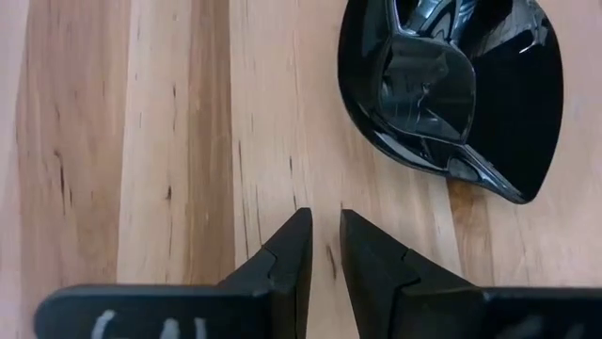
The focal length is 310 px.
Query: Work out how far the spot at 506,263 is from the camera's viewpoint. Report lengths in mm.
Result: Around 123 mm.
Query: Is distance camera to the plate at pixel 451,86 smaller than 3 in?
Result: no
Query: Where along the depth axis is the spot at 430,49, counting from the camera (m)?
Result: Roughly 0.124 m.
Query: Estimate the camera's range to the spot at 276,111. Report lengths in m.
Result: It's 0.131 m away.
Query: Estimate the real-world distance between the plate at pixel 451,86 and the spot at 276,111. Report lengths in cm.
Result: They're about 7.2 cm apart.
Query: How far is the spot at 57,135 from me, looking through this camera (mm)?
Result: Close to 123 mm.
